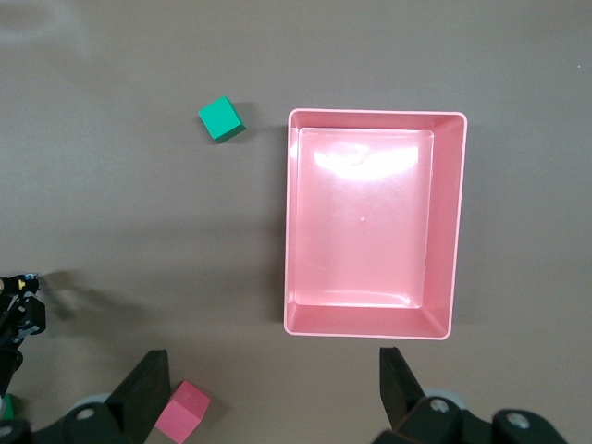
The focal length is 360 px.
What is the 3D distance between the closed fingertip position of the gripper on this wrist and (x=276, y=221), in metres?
0.445

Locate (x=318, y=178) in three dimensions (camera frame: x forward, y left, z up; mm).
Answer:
(590, -34, 75)

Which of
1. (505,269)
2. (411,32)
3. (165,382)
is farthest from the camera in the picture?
(505,269)

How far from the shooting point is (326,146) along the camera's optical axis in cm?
58.4

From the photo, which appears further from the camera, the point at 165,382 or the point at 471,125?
the point at 471,125

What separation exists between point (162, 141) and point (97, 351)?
15.62 inches

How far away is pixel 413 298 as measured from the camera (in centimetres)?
60.8

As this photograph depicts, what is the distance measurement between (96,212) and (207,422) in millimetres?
428

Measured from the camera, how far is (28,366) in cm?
65.5

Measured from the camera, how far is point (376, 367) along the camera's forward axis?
24.69 inches

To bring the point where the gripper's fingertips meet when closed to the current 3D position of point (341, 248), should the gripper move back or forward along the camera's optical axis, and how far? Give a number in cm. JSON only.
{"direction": "forward", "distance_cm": 43.9}

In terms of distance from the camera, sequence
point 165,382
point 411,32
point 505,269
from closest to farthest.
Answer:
point 165,382, point 411,32, point 505,269

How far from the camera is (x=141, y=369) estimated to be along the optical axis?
12.9cm

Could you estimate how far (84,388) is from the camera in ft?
2.152

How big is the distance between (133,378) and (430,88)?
584mm

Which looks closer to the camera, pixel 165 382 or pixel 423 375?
pixel 165 382

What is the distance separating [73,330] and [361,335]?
51.5 centimetres

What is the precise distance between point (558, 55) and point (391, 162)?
11.89 inches

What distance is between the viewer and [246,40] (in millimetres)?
570

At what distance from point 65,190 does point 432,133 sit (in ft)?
2.050

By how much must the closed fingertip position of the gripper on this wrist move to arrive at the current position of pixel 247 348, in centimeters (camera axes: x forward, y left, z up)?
(46.9, 7.9, -16.1)

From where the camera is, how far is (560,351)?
609mm

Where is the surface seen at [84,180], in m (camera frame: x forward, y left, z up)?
(0.609, 0.366, 0.073)

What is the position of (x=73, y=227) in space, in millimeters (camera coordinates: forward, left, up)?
(620, 392, -6)

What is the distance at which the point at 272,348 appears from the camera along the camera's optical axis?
63.1cm

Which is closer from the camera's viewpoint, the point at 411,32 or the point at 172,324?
the point at 411,32

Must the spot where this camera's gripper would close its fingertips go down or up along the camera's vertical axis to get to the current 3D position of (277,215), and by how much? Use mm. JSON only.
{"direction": "up", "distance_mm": 72}
